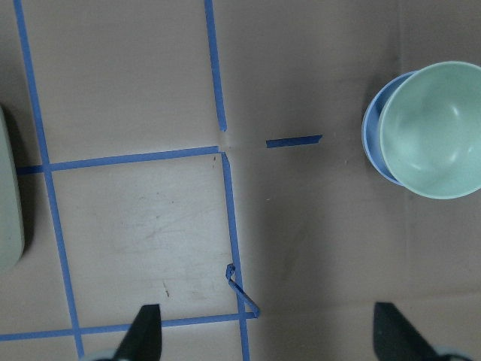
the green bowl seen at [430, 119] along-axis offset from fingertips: 11.3 in.
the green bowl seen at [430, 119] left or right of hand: Right.
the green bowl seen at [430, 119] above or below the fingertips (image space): Above.
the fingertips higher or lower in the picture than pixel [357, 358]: Higher.
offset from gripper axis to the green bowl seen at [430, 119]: Right: 8.6 in / up: 4.0 in.
